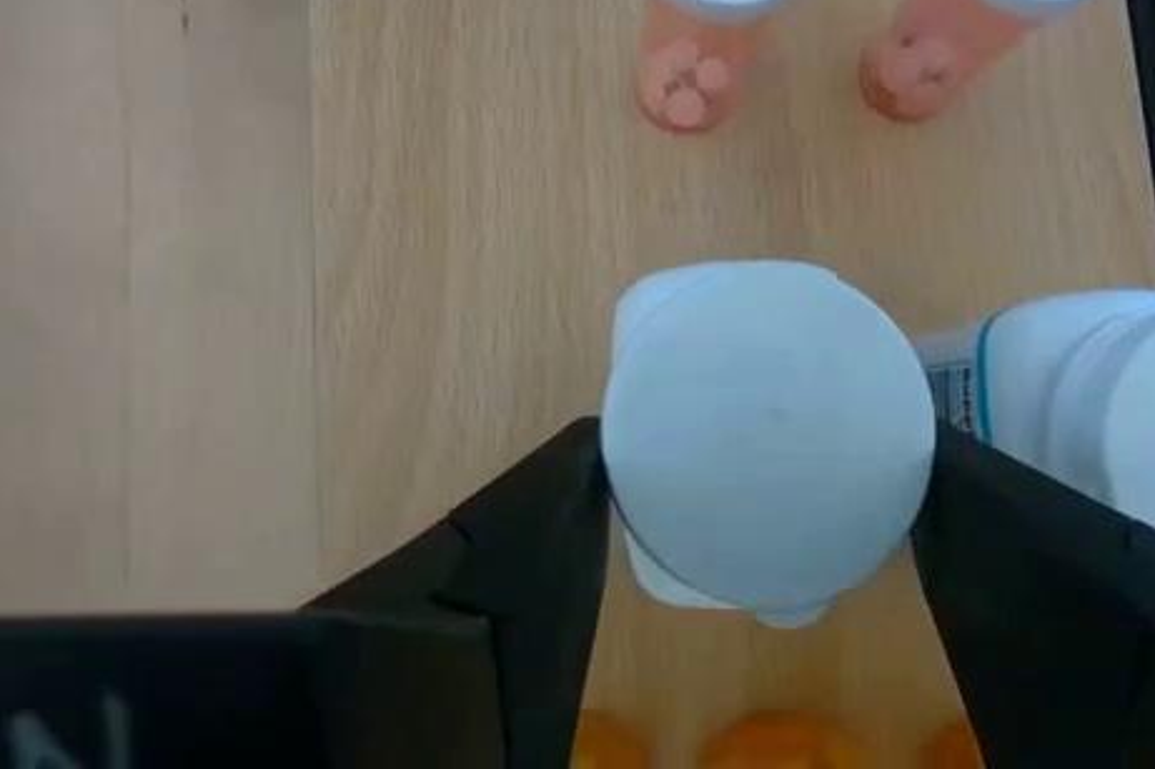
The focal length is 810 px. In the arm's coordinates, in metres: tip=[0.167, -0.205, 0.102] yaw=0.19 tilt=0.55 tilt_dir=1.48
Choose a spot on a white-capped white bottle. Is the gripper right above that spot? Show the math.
White-capped white bottle: pixel (767, 432)
Spot straight below the gripper: (758, 467)
Error right in the picture ~ -0.004 m
Error up in the picture ~ 0.004 m
Picture right, in the arm's axes = (cos(yaw), sin(yaw)) = (cos(0.19), sin(0.19)) = (0.982, 0.189)
Picture up, in the arm's axes = (-sin(yaw), cos(yaw)) = (-0.189, 0.982)
Move = error right * picture right + error up * picture up = -0.004 * (0.982, 0.189) + 0.004 * (-0.189, 0.982) = (-0.005, 0.003) m
Target = tip + move = (0.167, -0.205) + (-0.005, 0.003) = (0.162, -0.202) m
Length of the move = sqrt((-0.005)**2 + 0.003**2) = 0.006 m
Lined up (within 0.02 m)? 0.006 < 0.02, so yes
